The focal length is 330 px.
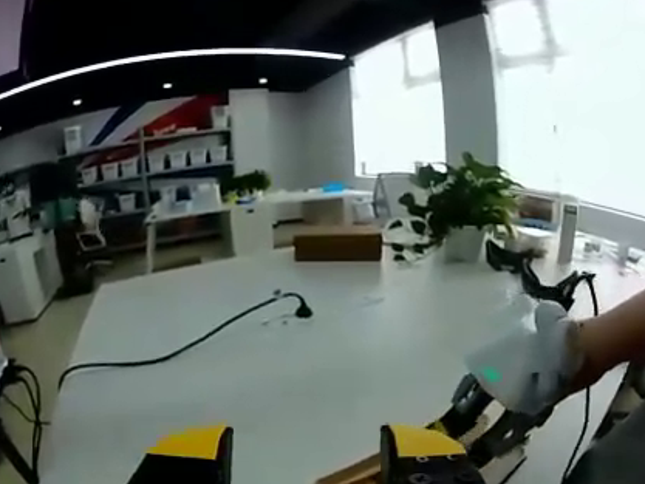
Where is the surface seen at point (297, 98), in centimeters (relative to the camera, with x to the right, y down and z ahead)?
(-52.1, -313.6, 663.9)

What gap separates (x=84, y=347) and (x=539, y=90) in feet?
10.418

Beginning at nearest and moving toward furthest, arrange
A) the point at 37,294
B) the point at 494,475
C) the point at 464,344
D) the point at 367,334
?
the point at 494,475, the point at 464,344, the point at 367,334, the point at 37,294

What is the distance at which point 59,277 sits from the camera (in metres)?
3.559

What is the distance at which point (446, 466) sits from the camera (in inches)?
2.82

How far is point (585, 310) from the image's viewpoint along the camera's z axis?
0.617 m

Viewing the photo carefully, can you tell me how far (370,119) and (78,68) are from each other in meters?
4.521

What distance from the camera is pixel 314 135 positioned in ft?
21.062

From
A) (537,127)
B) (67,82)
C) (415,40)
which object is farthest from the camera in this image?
(67,82)

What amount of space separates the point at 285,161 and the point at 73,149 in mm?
4404

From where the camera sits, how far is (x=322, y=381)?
479 millimetres

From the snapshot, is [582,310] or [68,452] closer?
[68,452]

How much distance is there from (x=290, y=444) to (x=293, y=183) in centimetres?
667.4

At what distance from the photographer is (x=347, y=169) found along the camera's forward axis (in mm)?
5472

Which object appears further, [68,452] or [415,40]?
[415,40]

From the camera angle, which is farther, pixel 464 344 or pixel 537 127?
pixel 537 127

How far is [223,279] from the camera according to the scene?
99.3 cm

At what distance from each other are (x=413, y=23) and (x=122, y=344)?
14.367 ft

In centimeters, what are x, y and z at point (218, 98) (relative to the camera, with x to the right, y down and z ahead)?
(-206.2, -295.7, 597.7)

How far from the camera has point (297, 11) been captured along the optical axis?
336.6cm

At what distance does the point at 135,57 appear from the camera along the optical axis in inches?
143.84

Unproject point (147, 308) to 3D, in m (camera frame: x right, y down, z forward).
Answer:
(-0.474, 0.171, 0.786)

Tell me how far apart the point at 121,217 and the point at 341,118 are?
4338 millimetres
